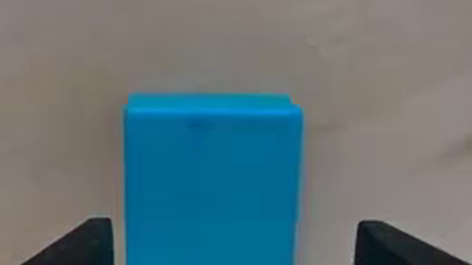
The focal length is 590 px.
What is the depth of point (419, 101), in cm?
13.1
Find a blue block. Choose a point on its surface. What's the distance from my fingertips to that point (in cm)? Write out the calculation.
Where the fingertips would meet: pixel (230, 248), depth ≈ 11.0 cm
Blue block: pixel (211, 236), depth ≈ 12.2 cm
Forward = object depth - fingertip depth = 12.2 - 11.0 = 1.2 cm
Right of the fingertips ≈ -0.3 cm
Down from the fingertips ≈ 0.0 cm
Straight-line distance = √(forward² + right² + down²) = √(1.2² + (-0.3)² + 0.0²) = 1.2 cm
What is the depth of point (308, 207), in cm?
13.8
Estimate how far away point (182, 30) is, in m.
0.125
